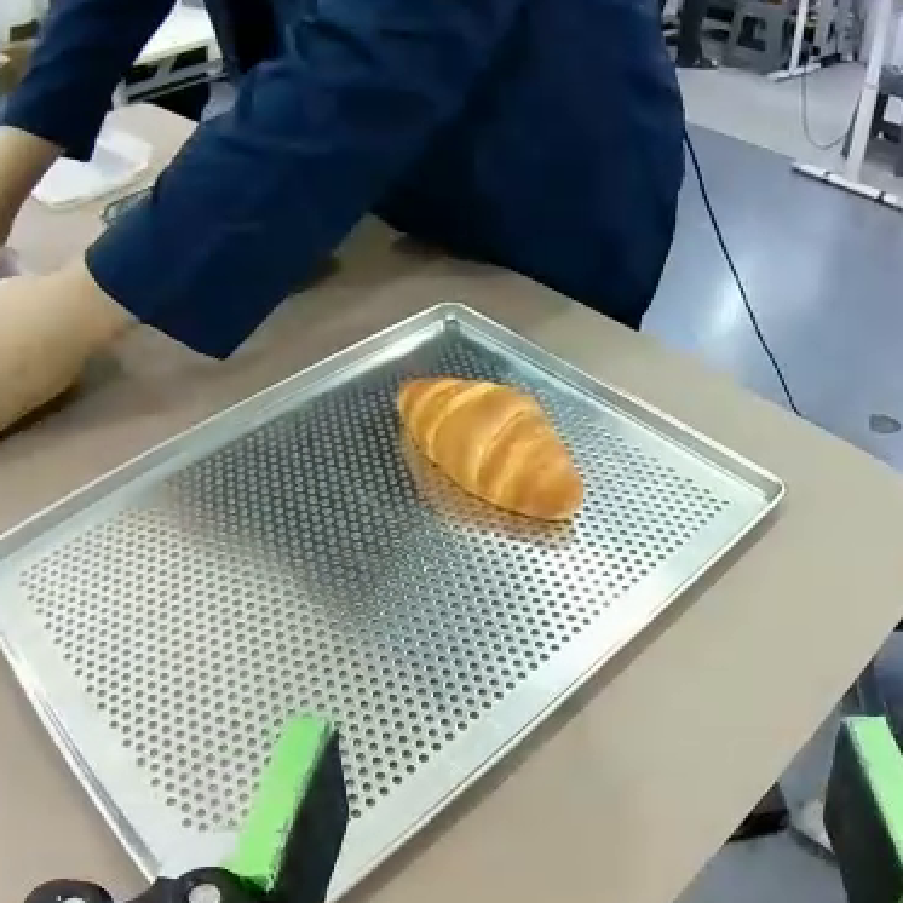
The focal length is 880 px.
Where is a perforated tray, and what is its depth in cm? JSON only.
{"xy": [279, 565], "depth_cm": 46.2}
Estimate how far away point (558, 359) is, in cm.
60.7
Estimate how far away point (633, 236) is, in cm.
73.4
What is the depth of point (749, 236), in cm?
278.0
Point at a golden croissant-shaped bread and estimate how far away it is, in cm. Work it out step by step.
Position in the image: (490, 434)
Edges: (467, 491), (517, 391)
Size in the image = sqrt((517 - 467)^2 + (491 - 391)^2) = 112 px
Real size: about 6.6 cm
Distance = focal length * real size / size in the image = 880 * 6.6 / 112 = 51.9 cm
